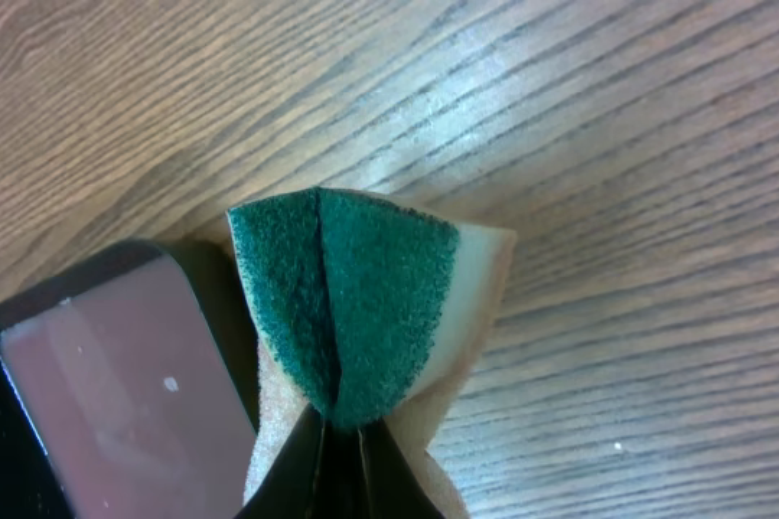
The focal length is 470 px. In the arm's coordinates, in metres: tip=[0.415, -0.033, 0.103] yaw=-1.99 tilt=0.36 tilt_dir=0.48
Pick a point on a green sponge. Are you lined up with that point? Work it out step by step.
Green sponge: at (345, 257)
Going straight down, the gripper lands at: (413, 290)
Error right in the picture ≈ 0.002 m
Error up in the picture ≈ 0.036 m
Picture right, in the arm's axes = (cos(yaw), sin(yaw)) = (cos(-1.99), sin(-1.99)) = (-0.407, -0.913)
Picture up, in the arm's axes = (-sin(yaw), cos(yaw)) = (0.913, -0.407)
Move = error right × picture right + error up × picture up = 0.002 × (-0.407, -0.913) + 0.036 × (0.913, -0.407) = (0.032, -0.016) m
New position = tip + move = (0.415, -0.033) + (0.032, -0.016) = (0.447, -0.049) m
Distance to move = √(0.032² + (-0.016)²) = 0.036 m
Lined up (within 0.02 m)? 0.036 ≥ 0.02, so no
